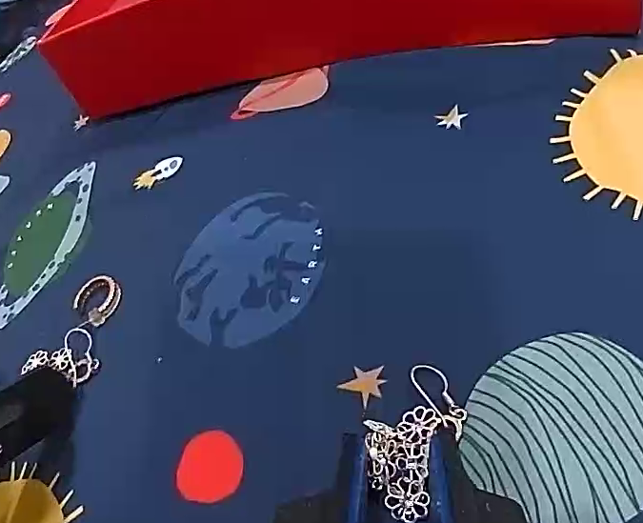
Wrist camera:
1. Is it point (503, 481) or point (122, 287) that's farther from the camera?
point (122, 287)
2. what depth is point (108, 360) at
about 172 mm
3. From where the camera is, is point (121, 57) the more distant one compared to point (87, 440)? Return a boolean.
true
